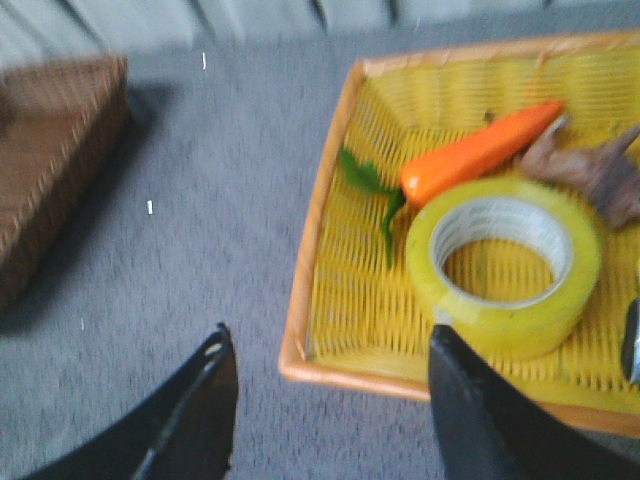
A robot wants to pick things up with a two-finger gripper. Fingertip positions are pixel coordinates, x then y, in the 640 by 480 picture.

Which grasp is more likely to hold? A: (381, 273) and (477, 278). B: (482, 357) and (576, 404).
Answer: A

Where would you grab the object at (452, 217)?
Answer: [[529, 273], [613, 277]]

